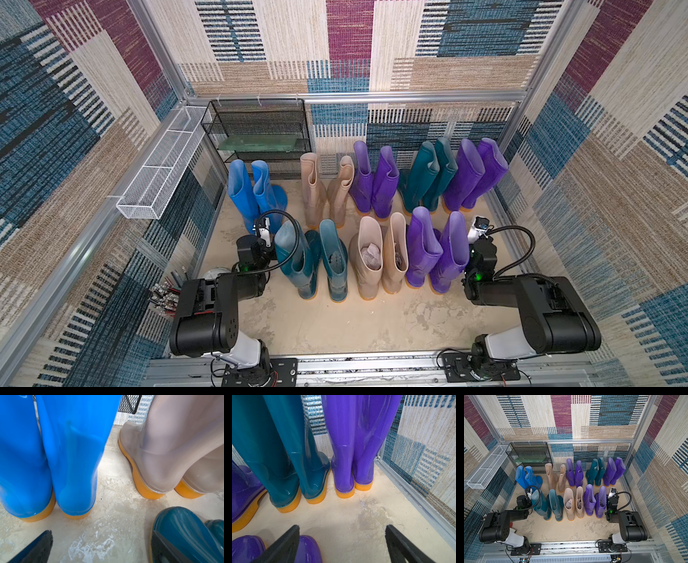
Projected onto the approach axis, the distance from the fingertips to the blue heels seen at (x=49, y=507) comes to 6 cm.
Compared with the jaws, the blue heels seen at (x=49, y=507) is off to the left.
